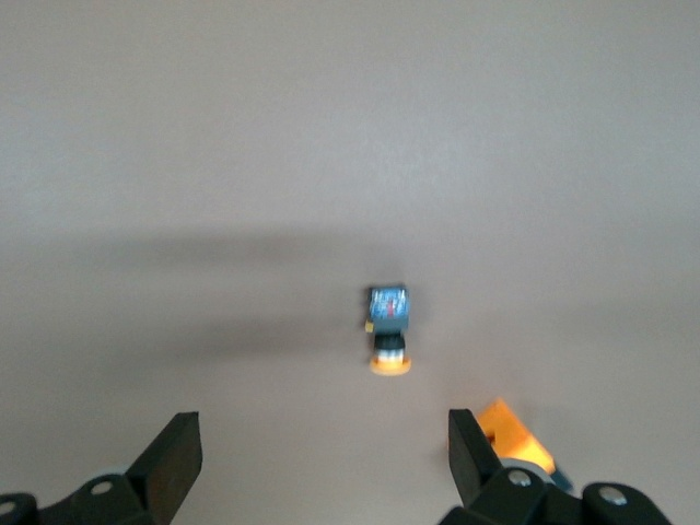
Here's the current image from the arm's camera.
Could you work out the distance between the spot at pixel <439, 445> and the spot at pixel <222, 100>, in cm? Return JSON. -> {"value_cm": 39}
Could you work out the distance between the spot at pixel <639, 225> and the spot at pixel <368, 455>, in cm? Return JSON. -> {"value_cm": 35}
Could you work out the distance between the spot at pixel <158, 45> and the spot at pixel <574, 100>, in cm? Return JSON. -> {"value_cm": 37}
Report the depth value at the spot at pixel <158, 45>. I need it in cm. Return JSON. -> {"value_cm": 36}
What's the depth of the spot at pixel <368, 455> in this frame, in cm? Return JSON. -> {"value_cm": 43}
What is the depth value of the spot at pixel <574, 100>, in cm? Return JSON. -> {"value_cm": 38}
